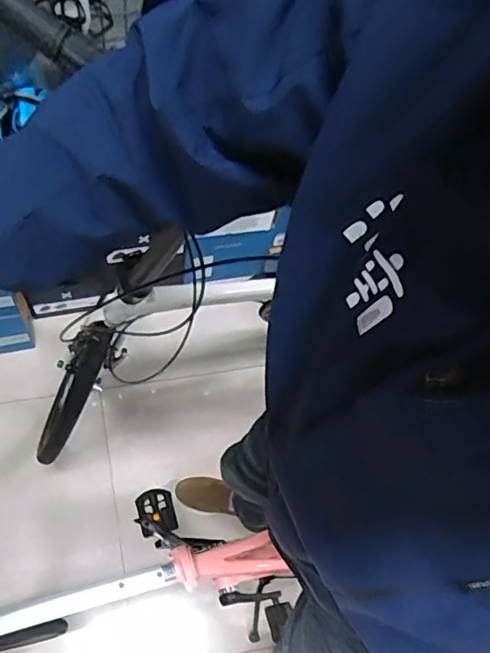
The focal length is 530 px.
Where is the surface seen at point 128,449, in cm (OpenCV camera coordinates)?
(-32.2, 34.5, 139.8)

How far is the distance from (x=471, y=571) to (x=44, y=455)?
3.505 ft

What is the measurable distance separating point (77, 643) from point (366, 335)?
1158mm

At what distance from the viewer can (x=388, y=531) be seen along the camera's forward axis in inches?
10.50

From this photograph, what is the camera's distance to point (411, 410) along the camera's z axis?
0.252m

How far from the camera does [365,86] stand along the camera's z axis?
11.03 inches

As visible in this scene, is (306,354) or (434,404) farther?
(306,354)

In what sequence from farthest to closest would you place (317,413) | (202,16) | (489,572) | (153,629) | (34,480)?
(34,480) → (153,629) → (202,16) → (317,413) → (489,572)

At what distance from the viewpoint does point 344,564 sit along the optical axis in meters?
0.298

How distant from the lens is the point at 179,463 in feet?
4.547

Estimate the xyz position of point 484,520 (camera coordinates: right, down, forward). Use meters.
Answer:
(0.101, 0.085, 0.230)

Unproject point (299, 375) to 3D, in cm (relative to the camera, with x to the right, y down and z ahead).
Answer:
(3.3, 3.4, 34.2)

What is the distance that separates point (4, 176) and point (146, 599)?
1.068m

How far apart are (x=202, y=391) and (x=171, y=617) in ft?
2.092

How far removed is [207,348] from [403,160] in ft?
4.353

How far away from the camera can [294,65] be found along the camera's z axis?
34.0cm

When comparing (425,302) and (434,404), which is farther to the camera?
(425,302)

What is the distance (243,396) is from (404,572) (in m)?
1.298

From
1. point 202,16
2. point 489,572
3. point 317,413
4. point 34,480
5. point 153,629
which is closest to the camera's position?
point 489,572

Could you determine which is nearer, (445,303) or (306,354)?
(445,303)

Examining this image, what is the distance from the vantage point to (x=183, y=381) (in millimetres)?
1552

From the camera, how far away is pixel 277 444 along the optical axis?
1.176 ft

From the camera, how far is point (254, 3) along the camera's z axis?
351mm
